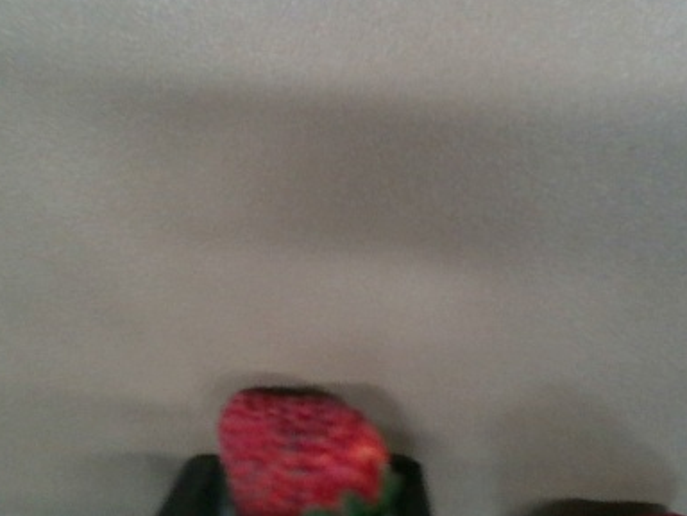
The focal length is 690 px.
Prompt: From this vantage point, how far off is pixel (x=541, y=507)?
Response: About 0.159 m

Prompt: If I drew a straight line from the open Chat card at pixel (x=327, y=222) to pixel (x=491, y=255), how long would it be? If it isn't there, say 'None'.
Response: None

Prompt: Looking at this photo, what's the depth of the strawberry at pixel (x=299, y=475)? If it isn't there, say 'None'.
Response: About 0.131 m

Prompt: How far back from the lens is pixel (x=473, y=79)?
Response: About 0.126 m

